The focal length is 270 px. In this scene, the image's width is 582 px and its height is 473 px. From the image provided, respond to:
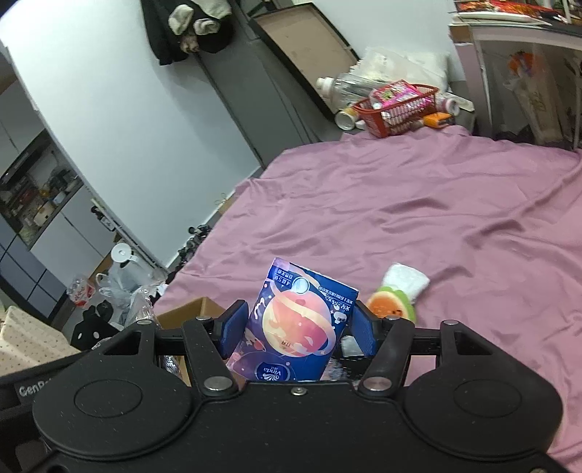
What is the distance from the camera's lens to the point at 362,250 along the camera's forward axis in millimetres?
371

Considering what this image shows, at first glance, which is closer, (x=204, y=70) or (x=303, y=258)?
(x=303, y=258)

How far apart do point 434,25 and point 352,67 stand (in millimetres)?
351

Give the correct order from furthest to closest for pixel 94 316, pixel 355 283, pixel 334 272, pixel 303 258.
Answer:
pixel 94 316
pixel 303 258
pixel 334 272
pixel 355 283

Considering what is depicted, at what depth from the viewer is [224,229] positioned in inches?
23.30

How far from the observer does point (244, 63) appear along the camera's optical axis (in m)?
1.17

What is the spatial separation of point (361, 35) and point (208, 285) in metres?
0.98

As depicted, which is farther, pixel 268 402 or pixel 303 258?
pixel 303 258

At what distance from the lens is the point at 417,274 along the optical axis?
27.4cm

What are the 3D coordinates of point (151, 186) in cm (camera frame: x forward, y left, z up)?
(127.7, 78.1, 27.9)

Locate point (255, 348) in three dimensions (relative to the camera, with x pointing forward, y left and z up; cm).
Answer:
(12.2, 2.1, -5.2)

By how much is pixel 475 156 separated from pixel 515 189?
10.4 cm

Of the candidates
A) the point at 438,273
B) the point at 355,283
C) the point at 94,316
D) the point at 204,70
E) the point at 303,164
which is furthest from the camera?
the point at 204,70

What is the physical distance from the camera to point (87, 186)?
1.05 metres

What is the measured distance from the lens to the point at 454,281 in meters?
0.27

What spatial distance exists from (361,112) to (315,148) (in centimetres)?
15.4

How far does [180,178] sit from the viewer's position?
139.2 cm

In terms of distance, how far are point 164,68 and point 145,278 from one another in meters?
1.18

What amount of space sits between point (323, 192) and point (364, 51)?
727mm

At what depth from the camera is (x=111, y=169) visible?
109.4 centimetres

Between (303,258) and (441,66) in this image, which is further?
(441,66)

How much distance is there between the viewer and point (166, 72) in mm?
1165

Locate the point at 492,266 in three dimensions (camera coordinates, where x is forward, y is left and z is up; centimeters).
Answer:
(25.2, -22.0, -3.1)
